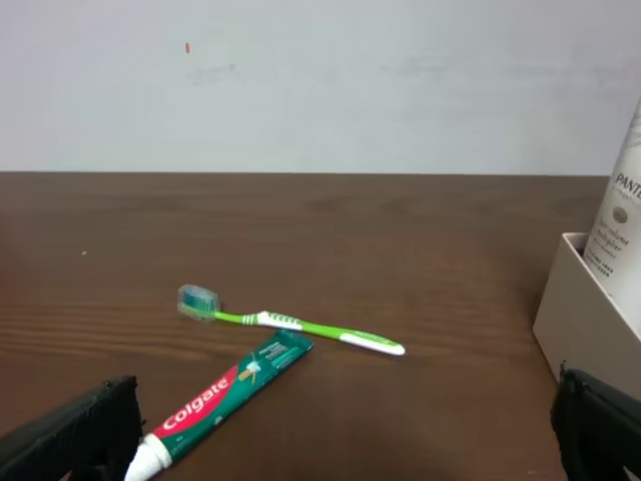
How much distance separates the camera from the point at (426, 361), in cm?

32.1 cm

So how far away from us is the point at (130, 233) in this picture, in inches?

19.5 in

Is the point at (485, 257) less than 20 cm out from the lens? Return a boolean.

false

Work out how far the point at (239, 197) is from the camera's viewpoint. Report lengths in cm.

56.5 cm

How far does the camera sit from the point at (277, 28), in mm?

526 mm

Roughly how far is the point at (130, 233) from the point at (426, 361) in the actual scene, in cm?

35.5 cm

